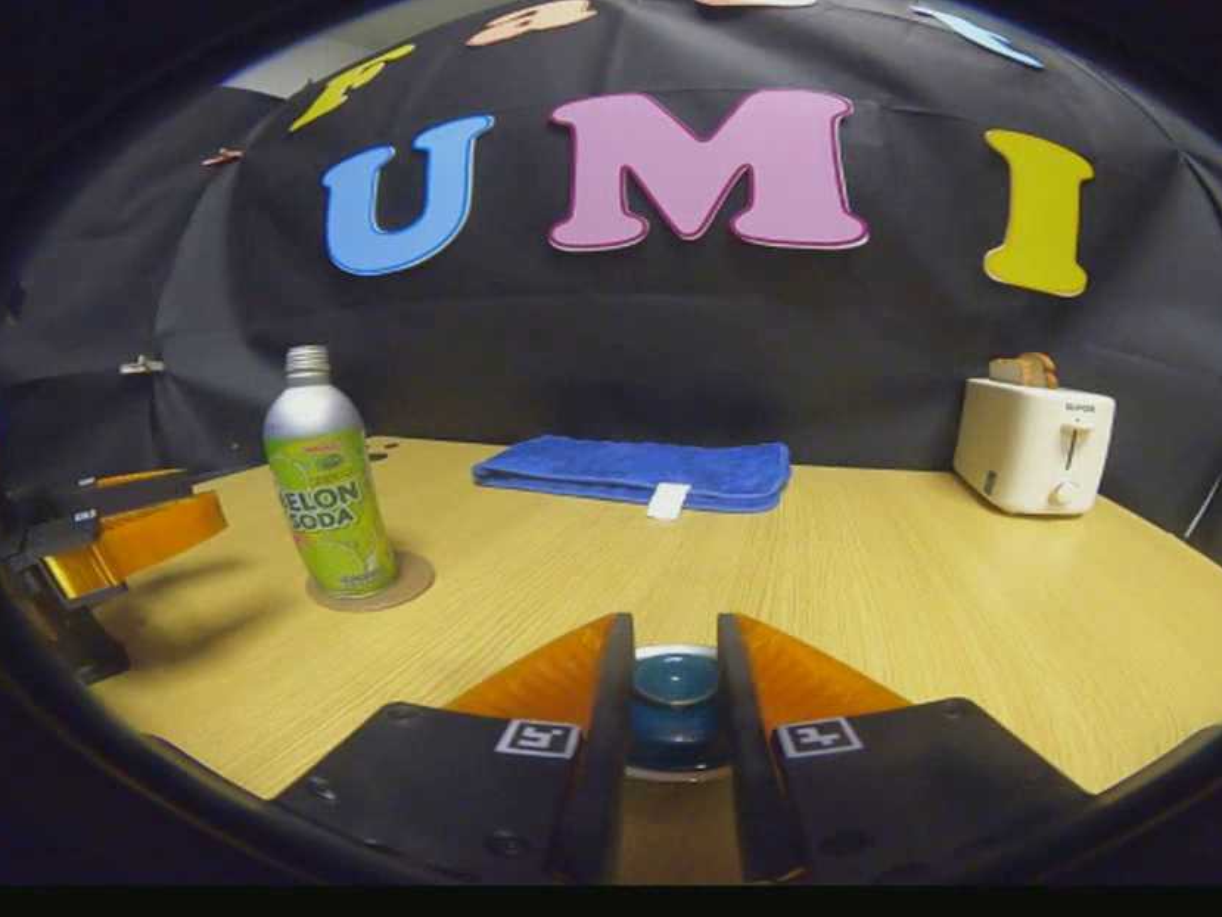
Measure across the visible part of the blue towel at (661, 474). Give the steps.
Actual span ≈ 34.4 cm
Opposite edges: (473, 468), (787, 478)
Span in the image = √((787 − 473)² + (478 − 468)²) = 314 px
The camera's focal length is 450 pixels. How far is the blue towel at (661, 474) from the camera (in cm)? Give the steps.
Depth = focal length × actual span / span in the image = 450 × 34.4 / 314 = 49.3 cm
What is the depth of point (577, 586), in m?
0.278
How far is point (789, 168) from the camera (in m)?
0.358
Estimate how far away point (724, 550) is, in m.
0.336
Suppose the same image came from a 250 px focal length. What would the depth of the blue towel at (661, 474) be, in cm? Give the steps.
Depth = focal length × actual span / span in the image = 250 × 34.4 / 314 = 27.4 cm
